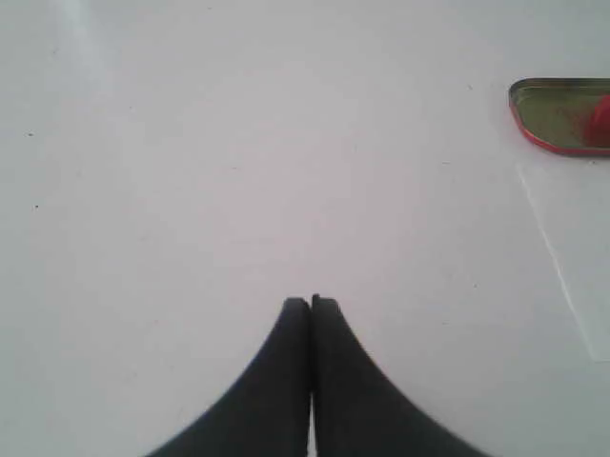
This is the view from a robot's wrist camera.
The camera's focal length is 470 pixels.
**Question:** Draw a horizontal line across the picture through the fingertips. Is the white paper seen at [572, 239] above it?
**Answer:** Yes.

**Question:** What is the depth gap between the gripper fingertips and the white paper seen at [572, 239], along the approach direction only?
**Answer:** 6 inches.

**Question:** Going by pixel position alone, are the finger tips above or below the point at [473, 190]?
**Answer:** Below.

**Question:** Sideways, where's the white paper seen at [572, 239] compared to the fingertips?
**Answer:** Right by 6 inches.

